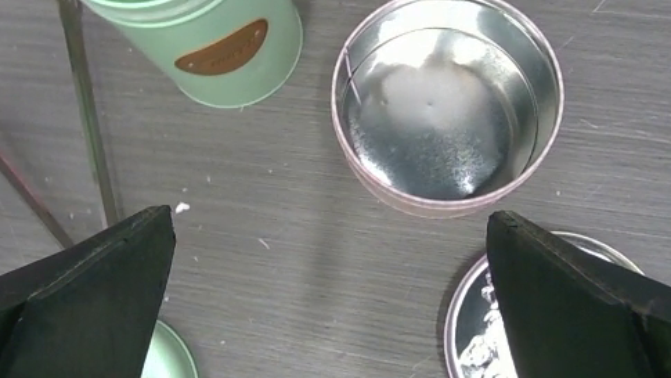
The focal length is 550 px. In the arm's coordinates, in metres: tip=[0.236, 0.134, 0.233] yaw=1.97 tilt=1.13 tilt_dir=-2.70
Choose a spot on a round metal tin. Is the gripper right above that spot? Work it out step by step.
Round metal tin: at (479, 363)
Spot straight below the gripper: (368, 266)
Gap right in the image: about 0.069 m
Gap up in the image: about -0.062 m
Image right, in the arm's axes = (cos(yaw), sin(yaw)) = (cos(1.97), sin(1.97)) = (-0.389, 0.921)
Image up, in the arm's axes = (-sin(yaw), cos(yaw)) = (-0.921, -0.389)
Move = gap right * image right + gap up * image up = 0.069 * (-0.389, 0.921) + (-0.062) * (-0.921, -0.389) = (0.030, 0.088) m
Goal = tip + move = (0.236, 0.134) + (0.030, 0.088) = (0.266, 0.222) m
Distance to move = sqrt(0.030^2 + 0.088^2) = 0.093 m
Lined up (within 0.02 m)? 0.093 >= 0.02, so no
